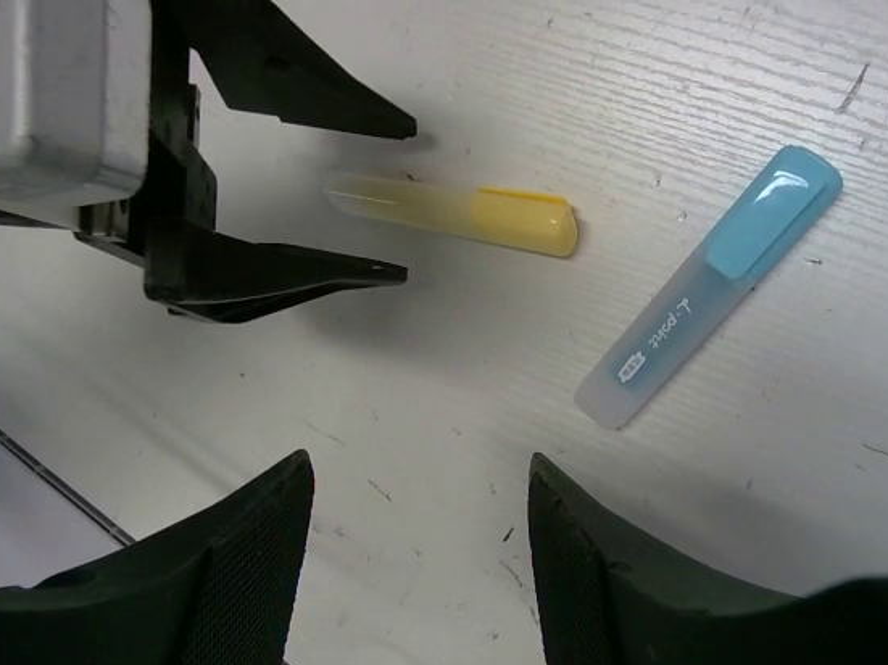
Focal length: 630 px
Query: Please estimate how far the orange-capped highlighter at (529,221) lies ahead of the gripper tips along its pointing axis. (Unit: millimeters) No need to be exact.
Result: Approximately 125 mm
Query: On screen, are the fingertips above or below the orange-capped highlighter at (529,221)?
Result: Below
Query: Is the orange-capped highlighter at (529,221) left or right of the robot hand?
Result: Right
